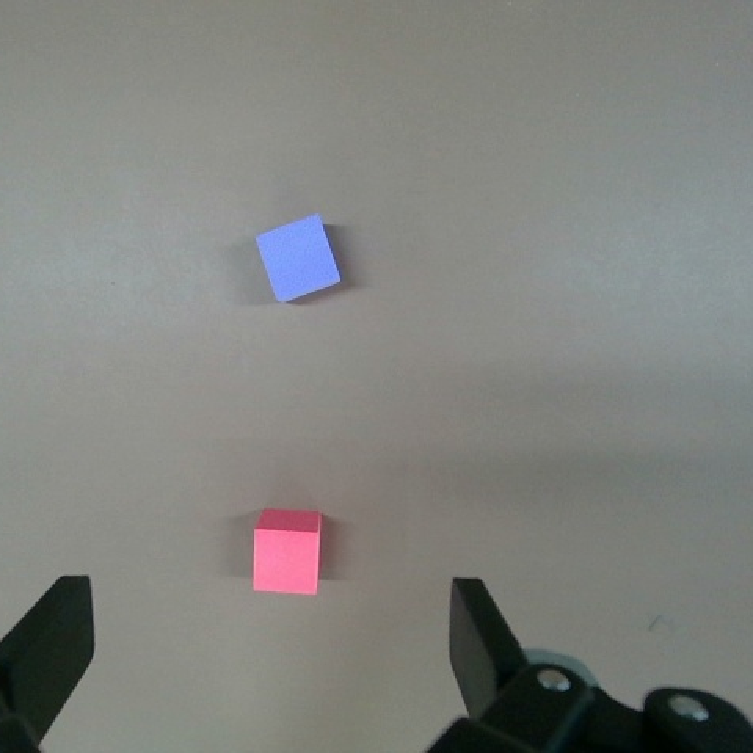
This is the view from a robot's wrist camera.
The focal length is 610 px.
If someone viewed this photo upside down, would the purple cube at (298, 258) look higher than the red cube at (287, 551) to them?
=> no
With pixel rows counted downward from the top edge, which has the smaller row number, the purple cube at (298, 258) or the red cube at (287, 551)?
=> the purple cube
